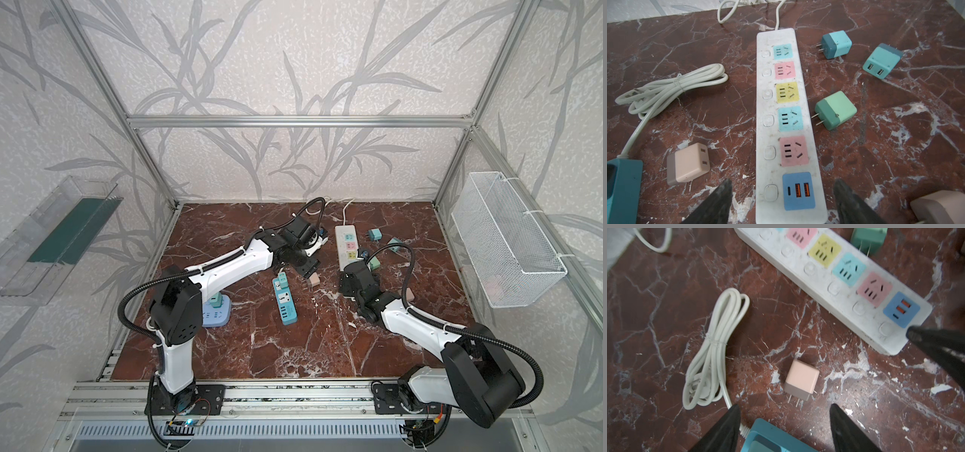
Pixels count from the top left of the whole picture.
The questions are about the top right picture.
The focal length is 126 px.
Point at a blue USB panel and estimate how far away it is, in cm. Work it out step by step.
Pixel: (798, 191)
Edges: (783, 192), (813, 190)
Size in pixels = sqrt((813 - 783)^2 + (192 - 190)^2) = 30 px
Physical size: about 3.4 cm
Depth = focal length * physical size / size in pixels = 126 * 3.4 / 30 = 14.3 cm
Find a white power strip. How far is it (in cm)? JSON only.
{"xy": [782, 119], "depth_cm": 18.1}
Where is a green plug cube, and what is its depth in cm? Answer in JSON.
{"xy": [835, 110], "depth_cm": 18.3}
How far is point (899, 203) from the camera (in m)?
0.156
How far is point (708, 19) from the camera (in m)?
0.351
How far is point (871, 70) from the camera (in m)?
0.225
